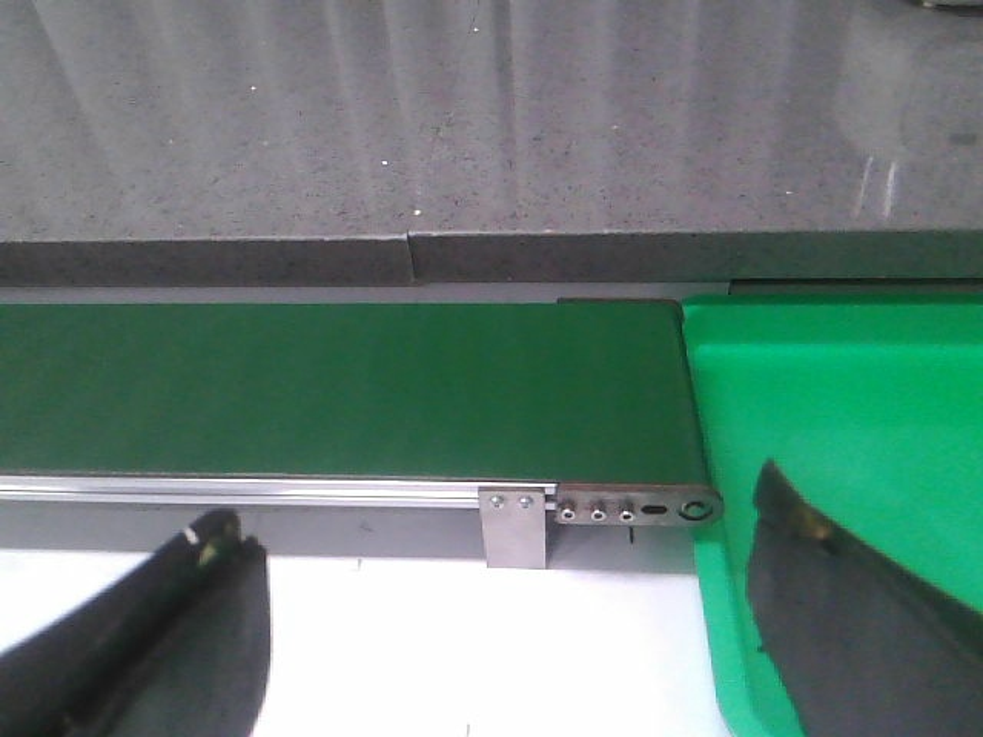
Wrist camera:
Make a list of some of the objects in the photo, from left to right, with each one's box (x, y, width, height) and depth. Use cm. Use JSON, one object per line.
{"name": "dark green metal panel", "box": [0, 302, 705, 182], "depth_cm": 42.4}
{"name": "green plastic tray", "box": [683, 296, 300, 441], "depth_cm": 49.2}

